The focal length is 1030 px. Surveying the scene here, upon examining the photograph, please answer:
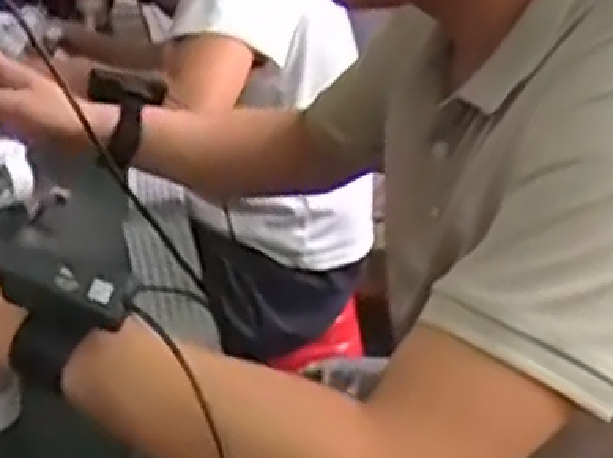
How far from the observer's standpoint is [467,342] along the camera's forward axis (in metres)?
0.526

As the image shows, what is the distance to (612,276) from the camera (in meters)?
0.540

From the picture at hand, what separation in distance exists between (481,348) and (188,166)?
1.846ft

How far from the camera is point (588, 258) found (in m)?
0.534

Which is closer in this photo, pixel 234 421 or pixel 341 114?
pixel 234 421

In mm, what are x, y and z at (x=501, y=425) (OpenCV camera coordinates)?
(97, 98, 528)

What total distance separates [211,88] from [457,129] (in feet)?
1.933

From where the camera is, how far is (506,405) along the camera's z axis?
1.721ft

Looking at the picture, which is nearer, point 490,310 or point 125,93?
point 490,310

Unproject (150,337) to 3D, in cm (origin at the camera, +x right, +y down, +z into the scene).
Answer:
(-8.2, 5.7, 54.0)

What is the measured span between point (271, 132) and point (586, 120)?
445 millimetres

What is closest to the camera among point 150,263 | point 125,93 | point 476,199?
point 476,199

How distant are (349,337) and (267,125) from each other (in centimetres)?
58.9

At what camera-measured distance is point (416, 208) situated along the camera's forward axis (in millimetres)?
764

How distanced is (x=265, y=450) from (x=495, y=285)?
0.142m

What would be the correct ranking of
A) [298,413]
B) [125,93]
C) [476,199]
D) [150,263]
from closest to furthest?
1. [298,413]
2. [476,199]
3. [150,263]
4. [125,93]

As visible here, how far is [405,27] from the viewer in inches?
30.93

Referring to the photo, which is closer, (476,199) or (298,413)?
(298,413)

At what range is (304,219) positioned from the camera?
50.69 inches

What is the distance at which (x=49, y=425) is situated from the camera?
662 millimetres

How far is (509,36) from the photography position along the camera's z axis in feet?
2.067

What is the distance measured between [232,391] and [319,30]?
0.751 m

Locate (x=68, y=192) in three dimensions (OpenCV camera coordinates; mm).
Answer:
(-234, -35, 1000)
